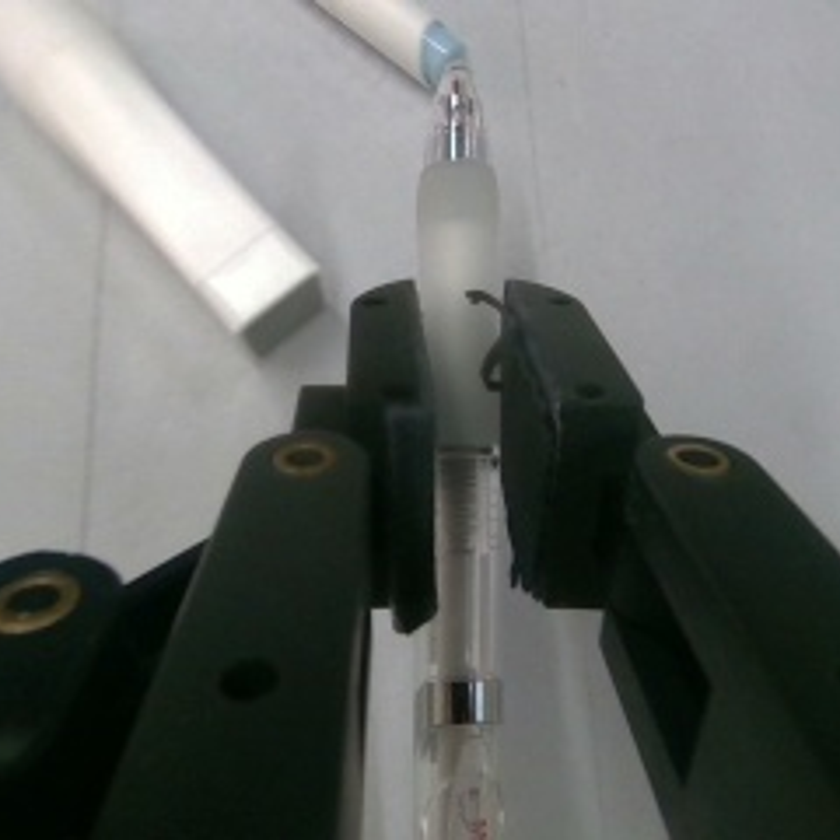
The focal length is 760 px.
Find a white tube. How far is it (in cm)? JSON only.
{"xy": [64, 64], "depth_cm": 14.2}
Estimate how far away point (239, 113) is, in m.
0.164
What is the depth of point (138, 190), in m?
0.136
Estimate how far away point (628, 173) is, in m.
0.159
